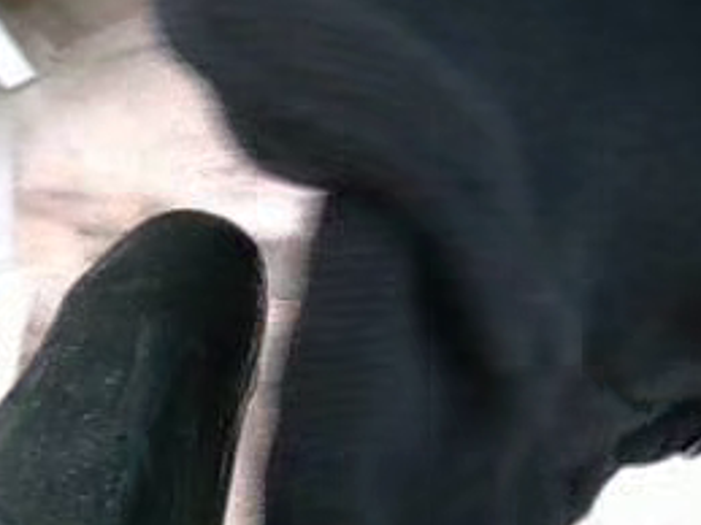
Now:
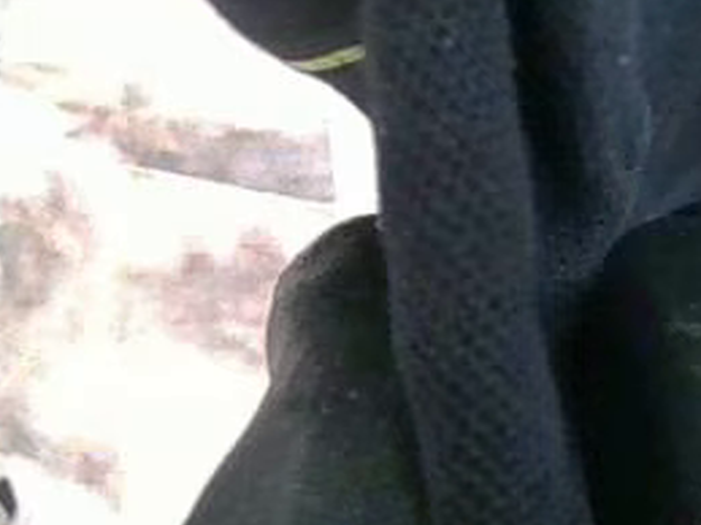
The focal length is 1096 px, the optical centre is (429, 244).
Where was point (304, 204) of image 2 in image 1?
hidden
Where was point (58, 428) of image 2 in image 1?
out of view
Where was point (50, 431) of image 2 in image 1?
out of view
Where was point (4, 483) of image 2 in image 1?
out of view
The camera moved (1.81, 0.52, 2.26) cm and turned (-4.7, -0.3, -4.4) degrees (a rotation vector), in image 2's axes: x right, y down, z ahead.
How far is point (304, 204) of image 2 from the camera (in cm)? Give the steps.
In image 1: hidden, so can't triangulate
Depth by eye ≈ 88.1 cm
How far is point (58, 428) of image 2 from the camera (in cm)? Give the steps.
In image 1: out of view, so can't triangulate
Depth by eye ≈ 82.6 cm
